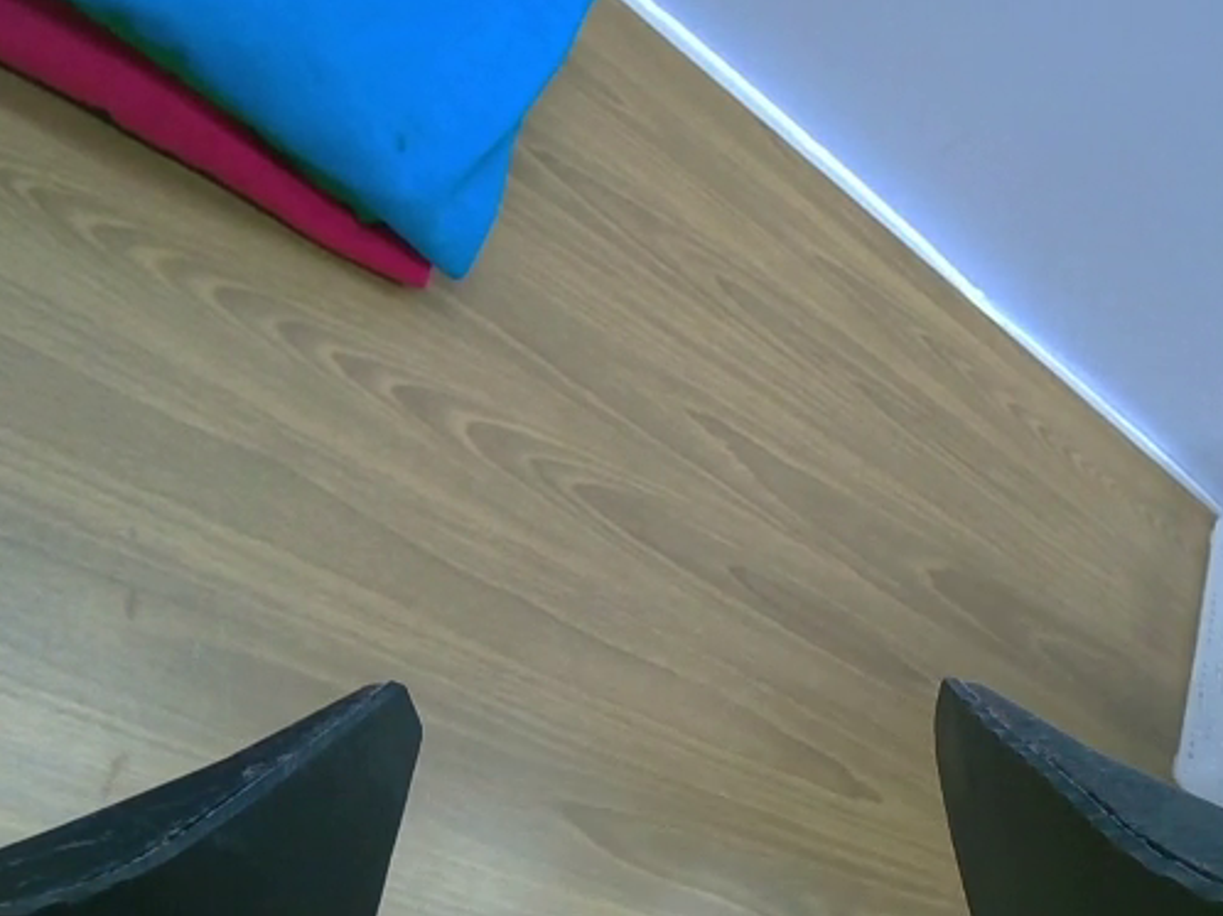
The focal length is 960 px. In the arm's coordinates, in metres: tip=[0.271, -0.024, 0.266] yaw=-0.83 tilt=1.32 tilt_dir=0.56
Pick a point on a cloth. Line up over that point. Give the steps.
Cloth: at (396, 97)
Spot straight below the gripper: (284, 853)
Offset right in the image ≈ -0.020 m, ignoring height (the point only appears right of the landing spot because of the viewpoint)
Offset up in the image ≈ 0.268 m
Image right, in the arm's axes = (cos(yaw), sin(yaw)) = (cos(-0.83), sin(-0.83)) = (0.675, -0.738)
Image up, in the arm's axes = (-sin(yaw), cos(yaw)) = (0.738, 0.675)
Move = offset right × image right + offset up × image up = -0.020 × (0.675, -0.738) + 0.268 × (0.738, 0.675) = (0.184, 0.196) m
New position = tip + move = (0.271, -0.024) + (0.184, 0.196) = (0.455, 0.172) m
Length of the move = √(0.184² + 0.196²) = 0.269 m
Lined up before moving (within 0.02 m)? 0.269 ≥ 0.02, so no
